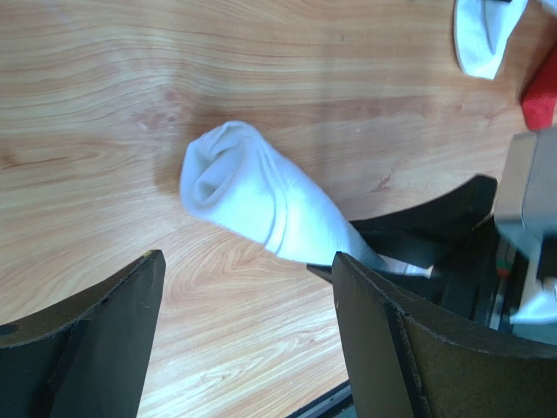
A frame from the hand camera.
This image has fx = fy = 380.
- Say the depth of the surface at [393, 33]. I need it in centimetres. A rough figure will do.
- 27 cm from the camera.
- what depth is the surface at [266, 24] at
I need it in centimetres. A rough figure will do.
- Roughly 21 cm.
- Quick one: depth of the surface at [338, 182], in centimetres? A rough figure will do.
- The camera is 28 cm from the surface at [338, 182].
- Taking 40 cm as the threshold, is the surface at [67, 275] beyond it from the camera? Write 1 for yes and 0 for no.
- 0
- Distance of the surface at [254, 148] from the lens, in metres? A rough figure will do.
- It's roughly 0.19 m from the lens.
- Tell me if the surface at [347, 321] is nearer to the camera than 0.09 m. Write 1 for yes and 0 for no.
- 0
